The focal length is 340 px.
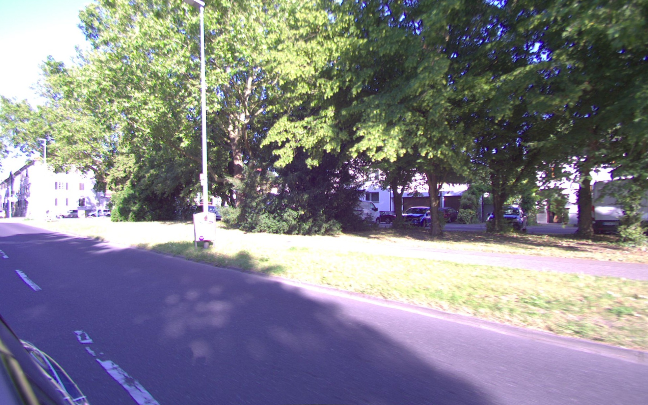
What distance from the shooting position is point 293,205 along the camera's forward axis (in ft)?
56.0

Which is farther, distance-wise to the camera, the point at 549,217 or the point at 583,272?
the point at 549,217

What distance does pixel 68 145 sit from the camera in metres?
32.6

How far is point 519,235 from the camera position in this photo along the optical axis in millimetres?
14756

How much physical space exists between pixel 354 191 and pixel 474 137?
7.43m

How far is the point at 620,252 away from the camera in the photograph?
10.5 meters

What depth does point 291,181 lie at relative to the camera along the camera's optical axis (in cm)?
1685

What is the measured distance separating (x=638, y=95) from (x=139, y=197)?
120ft

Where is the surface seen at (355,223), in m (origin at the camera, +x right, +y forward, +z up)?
(2.01, 18.53, -1.17)

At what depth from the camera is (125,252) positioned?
38.2 ft

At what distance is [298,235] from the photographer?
17.4 m

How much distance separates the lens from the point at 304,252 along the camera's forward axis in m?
9.81

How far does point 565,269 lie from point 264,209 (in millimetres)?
15609

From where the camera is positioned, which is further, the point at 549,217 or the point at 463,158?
the point at 549,217

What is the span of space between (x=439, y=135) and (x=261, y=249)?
787cm

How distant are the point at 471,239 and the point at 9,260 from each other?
16159 mm

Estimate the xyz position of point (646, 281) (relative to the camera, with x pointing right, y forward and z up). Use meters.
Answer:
(5.66, 5.83, -1.36)

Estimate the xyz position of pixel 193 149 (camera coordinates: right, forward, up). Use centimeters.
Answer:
(-1052, 2832, 424)

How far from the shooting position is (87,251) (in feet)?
40.5

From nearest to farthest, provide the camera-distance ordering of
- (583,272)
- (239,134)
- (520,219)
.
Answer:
(583,272) < (520,219) < (239,134)

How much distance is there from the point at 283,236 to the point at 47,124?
3250cm

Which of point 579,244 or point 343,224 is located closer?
point 579,244

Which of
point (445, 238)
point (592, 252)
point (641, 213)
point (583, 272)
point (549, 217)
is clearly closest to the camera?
point (583, 272)
